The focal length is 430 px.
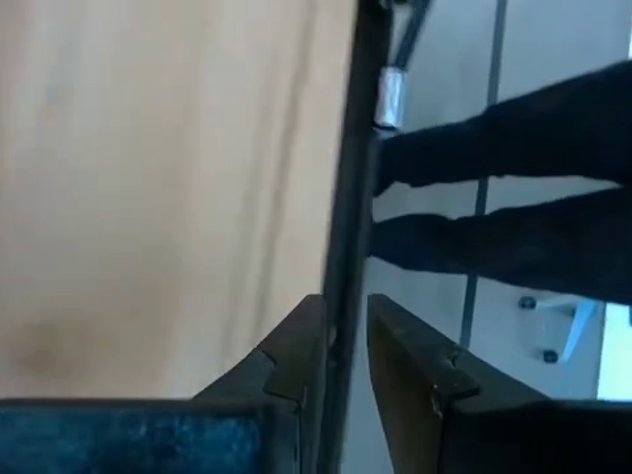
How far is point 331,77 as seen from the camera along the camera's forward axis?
5.81 inches

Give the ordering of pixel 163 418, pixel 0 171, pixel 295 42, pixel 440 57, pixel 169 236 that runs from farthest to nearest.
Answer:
1. pixel 440 57
2. pixel 295 42
3. pixel 169 236
4. pixel 0 171
5. pixel 163 418

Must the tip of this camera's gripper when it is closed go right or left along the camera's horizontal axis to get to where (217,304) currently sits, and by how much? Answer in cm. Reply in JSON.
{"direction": "left", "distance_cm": 3.8}

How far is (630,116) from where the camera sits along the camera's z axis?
0.61 metres

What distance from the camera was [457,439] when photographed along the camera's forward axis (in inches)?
2.20

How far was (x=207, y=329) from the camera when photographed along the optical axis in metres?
0.12

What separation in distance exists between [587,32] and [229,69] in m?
2.61

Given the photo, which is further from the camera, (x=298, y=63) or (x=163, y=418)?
(x=298, y=63)

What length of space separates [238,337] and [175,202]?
0.150ft

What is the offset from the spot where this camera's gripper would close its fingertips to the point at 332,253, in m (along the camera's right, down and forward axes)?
(-0.003, -0.014, 0.044)

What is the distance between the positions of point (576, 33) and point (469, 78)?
968 mm

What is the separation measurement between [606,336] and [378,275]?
5.631 ft

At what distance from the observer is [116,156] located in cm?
10.5

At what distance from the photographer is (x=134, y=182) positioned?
0.11 metres

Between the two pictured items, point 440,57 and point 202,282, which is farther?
point 440,57

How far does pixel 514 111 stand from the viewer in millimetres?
764

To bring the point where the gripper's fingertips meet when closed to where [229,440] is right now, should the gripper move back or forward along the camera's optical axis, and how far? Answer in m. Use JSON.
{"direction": "back", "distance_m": 0.074}

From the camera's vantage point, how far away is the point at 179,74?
114 mm

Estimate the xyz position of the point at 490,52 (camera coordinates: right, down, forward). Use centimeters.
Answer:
(64.9, -68.9, 158.7)

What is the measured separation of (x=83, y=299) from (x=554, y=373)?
220.9cm

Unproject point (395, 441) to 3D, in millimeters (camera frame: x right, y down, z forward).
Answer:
(15, 40, 82)

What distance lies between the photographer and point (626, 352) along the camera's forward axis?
2.13m

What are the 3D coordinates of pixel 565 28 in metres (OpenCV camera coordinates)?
(1.150, -0.962, 1.963)

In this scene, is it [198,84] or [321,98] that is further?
[321,98]

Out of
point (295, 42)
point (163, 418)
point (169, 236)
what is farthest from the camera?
point (295, 42)

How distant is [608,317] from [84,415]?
8.835ft

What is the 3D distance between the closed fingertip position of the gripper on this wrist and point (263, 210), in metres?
0.04
